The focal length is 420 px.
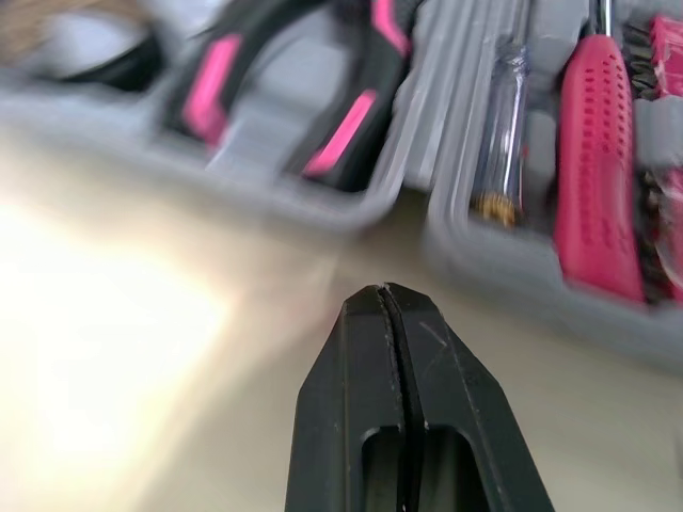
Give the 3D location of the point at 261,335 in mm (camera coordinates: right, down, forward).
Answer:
(-18, 17, 93)

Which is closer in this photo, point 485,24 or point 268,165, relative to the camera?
point 268,165

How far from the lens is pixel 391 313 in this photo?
0.265 feet

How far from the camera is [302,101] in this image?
10.3 cm

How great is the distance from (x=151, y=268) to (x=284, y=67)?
60mm

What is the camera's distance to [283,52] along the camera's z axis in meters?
0.109

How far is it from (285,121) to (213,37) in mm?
29

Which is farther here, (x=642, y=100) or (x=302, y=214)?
(x=642, y=100)

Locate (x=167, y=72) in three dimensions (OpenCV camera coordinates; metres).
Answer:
(-0.044, -0.046, 0.103)

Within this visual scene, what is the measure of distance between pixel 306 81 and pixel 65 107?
0.185ft

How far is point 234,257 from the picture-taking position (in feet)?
0.319

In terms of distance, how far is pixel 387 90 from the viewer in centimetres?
10.7

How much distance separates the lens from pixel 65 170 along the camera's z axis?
0.314ft

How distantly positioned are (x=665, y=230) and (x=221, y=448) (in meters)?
0.125

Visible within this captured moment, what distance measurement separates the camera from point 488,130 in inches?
4.46

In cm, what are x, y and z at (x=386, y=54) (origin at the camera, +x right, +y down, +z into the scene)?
(1.2, -5.5, 11.3)

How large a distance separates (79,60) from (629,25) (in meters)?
0.179

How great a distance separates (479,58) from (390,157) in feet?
0.159

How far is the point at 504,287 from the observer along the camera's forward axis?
89 mm

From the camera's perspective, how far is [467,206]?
3.76 inches

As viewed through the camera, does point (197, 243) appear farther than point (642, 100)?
No
